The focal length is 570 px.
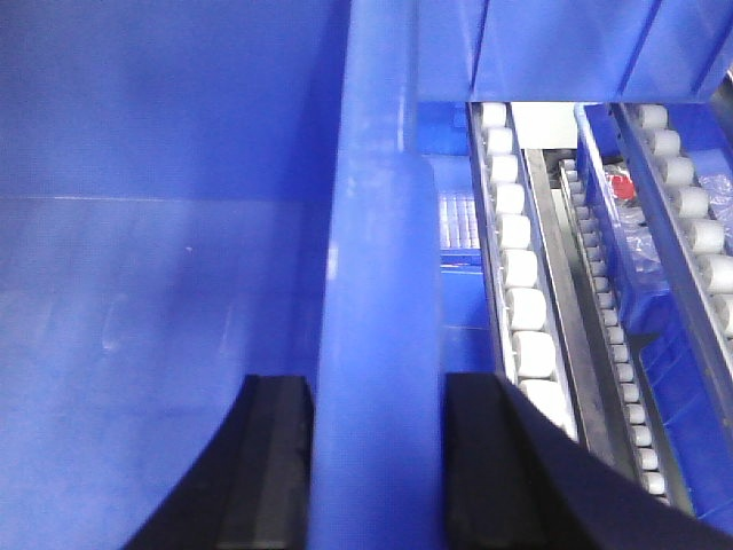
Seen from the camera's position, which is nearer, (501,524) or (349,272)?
(501,524)

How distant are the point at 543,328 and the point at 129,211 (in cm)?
27.9

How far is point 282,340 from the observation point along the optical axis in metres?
0.28

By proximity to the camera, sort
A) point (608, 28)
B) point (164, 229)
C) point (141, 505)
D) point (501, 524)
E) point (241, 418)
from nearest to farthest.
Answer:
point (501, 524) → point (241, 418) → point (141, 505) → point (164, 229) → point (608, 28)

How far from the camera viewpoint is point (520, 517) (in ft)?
0.25

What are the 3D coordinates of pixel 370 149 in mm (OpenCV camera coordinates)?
(1, -25, 131)

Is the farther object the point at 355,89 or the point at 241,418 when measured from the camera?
the point at 355,89

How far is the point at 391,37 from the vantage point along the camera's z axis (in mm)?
158

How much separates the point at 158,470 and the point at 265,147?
154mm

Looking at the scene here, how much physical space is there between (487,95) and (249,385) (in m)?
0.48

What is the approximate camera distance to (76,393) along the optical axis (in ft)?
0.88

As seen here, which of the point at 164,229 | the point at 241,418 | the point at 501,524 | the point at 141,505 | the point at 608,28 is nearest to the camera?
the point at 501,524

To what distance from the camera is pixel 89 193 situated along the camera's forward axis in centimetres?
31.3

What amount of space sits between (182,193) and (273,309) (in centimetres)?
8.5

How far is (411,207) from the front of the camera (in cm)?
11.9

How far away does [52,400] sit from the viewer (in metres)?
0.27

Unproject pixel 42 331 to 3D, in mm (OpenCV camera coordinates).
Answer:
(-158, 35, 282)

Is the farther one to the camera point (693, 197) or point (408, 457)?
point (693, 197)

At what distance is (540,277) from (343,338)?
35.8 cm

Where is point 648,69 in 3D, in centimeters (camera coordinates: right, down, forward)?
(24.8, -16.8, 50.3)

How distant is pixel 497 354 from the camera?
398 mm

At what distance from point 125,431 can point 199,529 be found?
0.687ft

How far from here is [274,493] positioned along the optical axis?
8.0 cm
